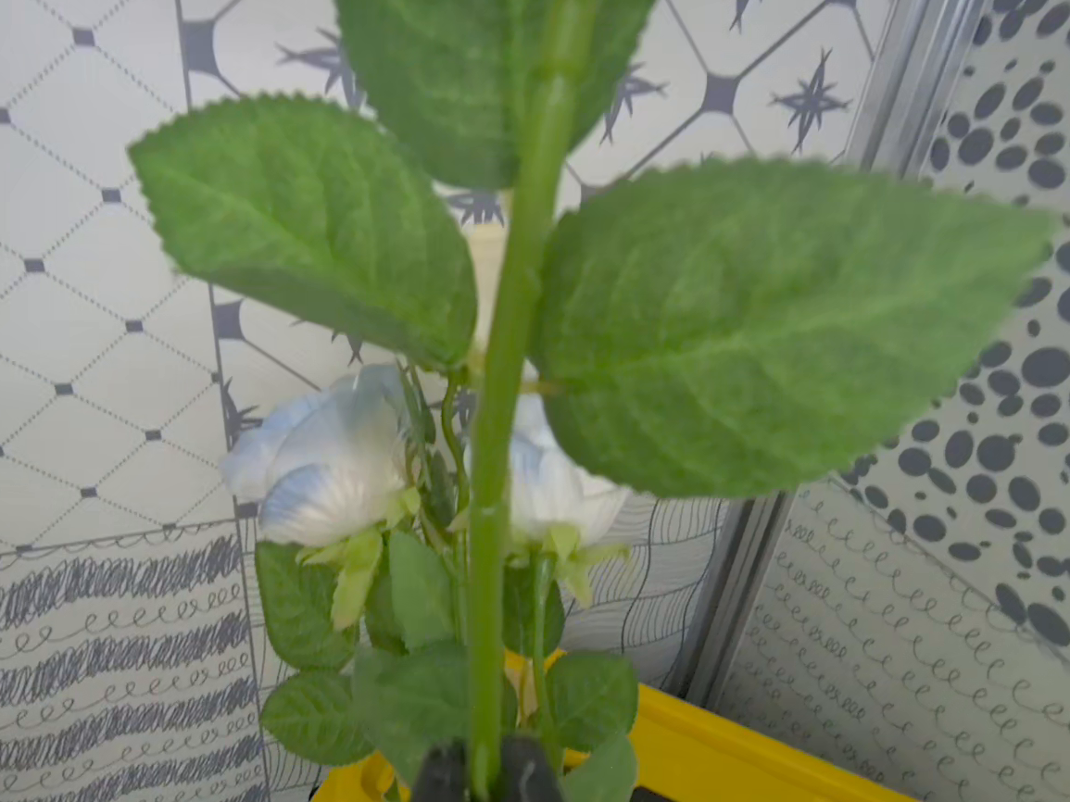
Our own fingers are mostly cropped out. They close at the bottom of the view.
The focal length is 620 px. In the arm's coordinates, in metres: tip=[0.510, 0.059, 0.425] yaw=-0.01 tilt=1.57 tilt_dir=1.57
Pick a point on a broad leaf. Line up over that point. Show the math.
Broad leaf: pixel (710, 336)
Where the gripper would land: (479, 774)
Offset right in the picture ≈ 0.021 m
Offset up in the picture ≈ 0.003 m
Picture right, in the arm's axes = (cos(yaw), sin(yaw)) = (cos(-0.01), sin(-0.01)) = (1.000, -0.010)
Picture up, in the arm's axes = (-sin(yaw), cos(yaw)) = (0.010, 1.000)
Move = offset right * picture right + offset up * picture up = 0.021 * (1.000, -0.010) + 0.003 * (0.010, 1.000) = (0.021, 0.003) m
Target = tip + move = (0.510, 0.059) + (0.021, 0.003) = (0.531, 0.062) m
Distance to move = sqrt(0.021^2 + 0.003^2) = 0.021 m
Already lined up (within 0.02 m)? 0.021 >= 0.02, so no
